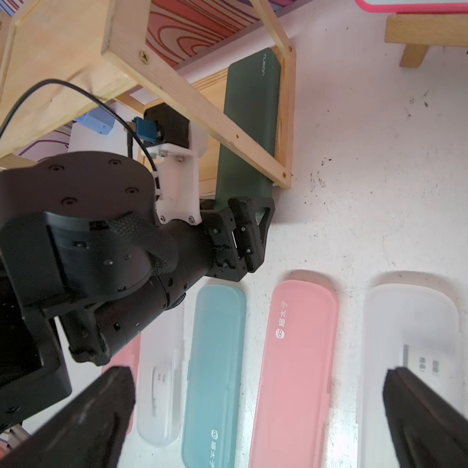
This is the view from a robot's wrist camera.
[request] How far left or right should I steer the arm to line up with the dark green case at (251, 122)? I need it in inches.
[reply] Left by 0.6 inches
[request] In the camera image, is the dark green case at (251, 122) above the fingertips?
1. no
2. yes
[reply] 2
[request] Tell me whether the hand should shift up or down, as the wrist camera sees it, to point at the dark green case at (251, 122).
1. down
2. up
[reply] 2
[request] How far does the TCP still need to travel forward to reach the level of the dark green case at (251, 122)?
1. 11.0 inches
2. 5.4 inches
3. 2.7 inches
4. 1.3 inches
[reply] 1
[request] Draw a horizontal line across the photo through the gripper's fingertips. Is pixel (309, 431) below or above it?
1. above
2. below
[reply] 2
